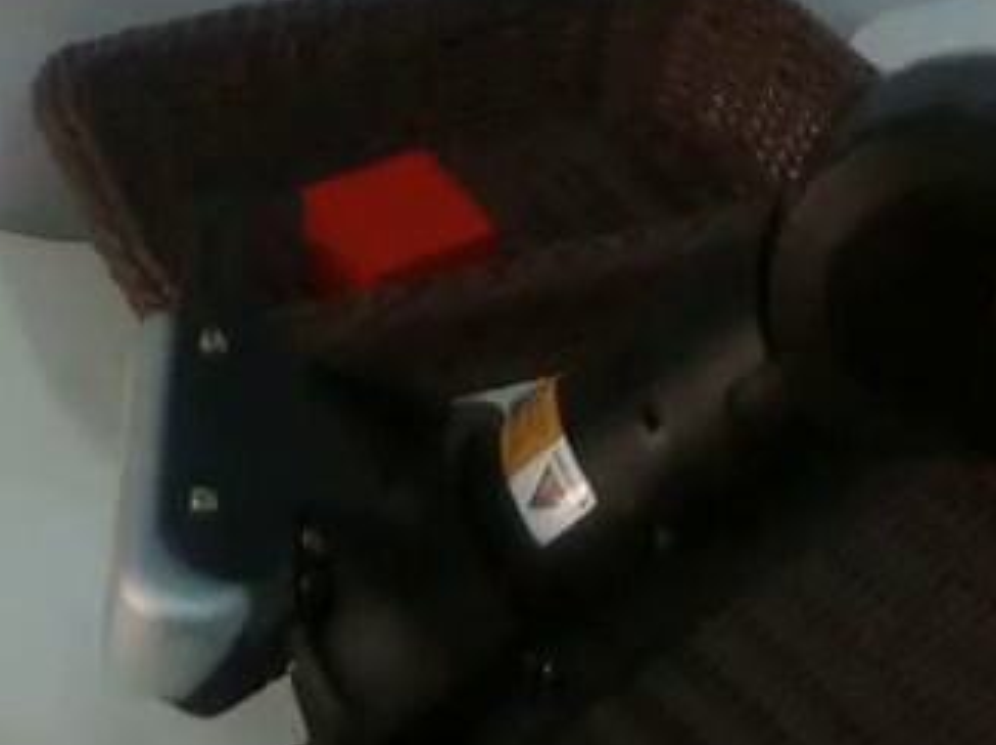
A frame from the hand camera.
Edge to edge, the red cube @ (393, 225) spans 60 mm.
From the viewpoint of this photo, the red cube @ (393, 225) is 630 mm away.
